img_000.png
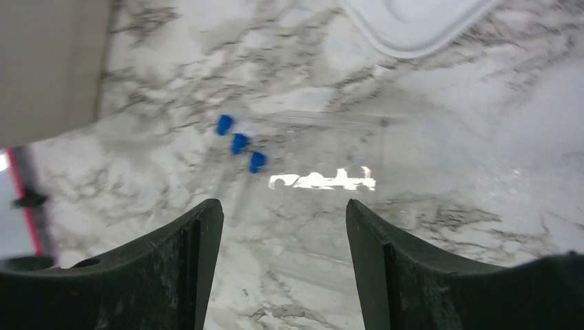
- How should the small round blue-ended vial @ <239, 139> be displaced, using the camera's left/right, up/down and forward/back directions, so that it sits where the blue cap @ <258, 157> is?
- right: 1.7 cm / down: 1.6 cm / back: 0.2 cm
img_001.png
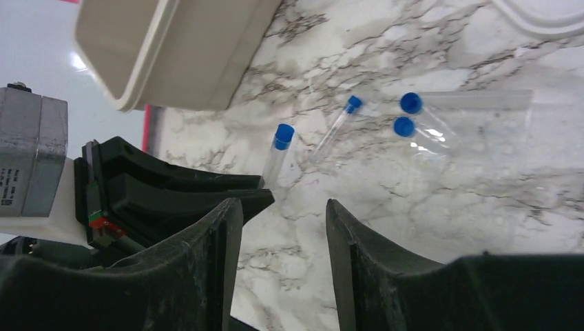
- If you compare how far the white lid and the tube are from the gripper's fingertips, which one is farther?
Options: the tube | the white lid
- the white lid
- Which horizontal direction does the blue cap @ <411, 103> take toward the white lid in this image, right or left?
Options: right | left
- right
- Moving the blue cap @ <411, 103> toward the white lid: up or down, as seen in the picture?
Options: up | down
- up
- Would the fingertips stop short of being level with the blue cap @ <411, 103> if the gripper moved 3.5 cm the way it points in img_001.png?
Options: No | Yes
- Yes
